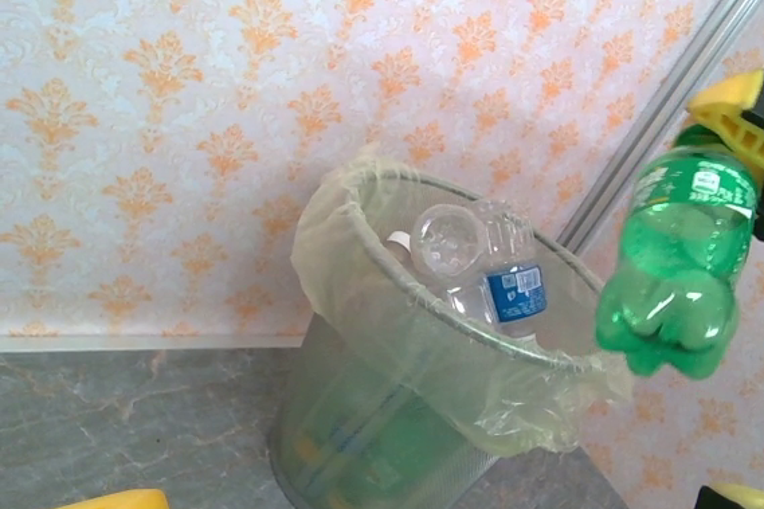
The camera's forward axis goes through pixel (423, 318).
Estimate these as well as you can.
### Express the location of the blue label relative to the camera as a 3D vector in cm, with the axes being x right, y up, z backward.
[9.1, 2.6, -50.8]

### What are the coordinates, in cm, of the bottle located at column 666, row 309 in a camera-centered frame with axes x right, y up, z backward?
[10.7, 0.4, -23.1]

